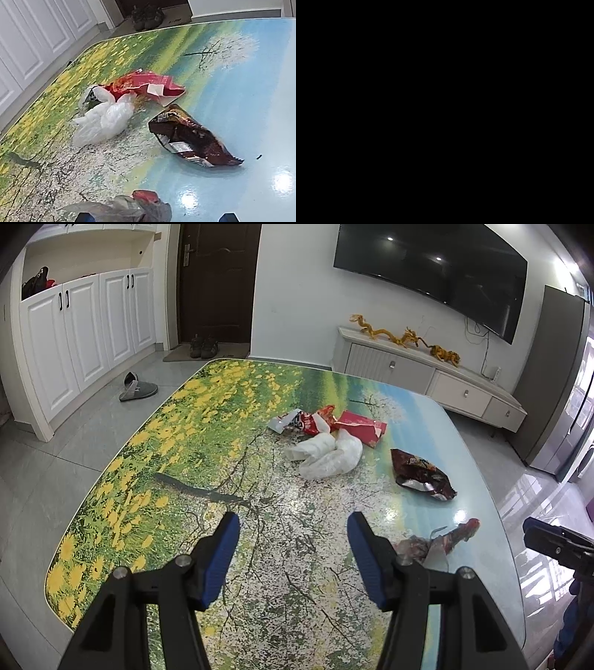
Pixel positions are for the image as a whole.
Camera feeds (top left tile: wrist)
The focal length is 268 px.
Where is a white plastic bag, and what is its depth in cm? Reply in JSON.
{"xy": [102, 120], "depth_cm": 32.4}
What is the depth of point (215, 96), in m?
0.318
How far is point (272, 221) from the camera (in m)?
0.190
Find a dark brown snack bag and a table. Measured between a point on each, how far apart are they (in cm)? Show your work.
Dark brown snack bag: pixel (191, 144), depth ≈ 25.1 cm
Table: pixel (291, 91), depth ≈ 27.5 cm
Offset in the image plane ≈ 13.7 cm
Depth offset = 27.5 - 25.1 = 2.4 cm
Straight-line distance = √(offset in the image plane² + depth offset²) = √(13.7² + 2.4²) = 13.9 cm
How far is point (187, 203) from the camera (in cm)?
23.2
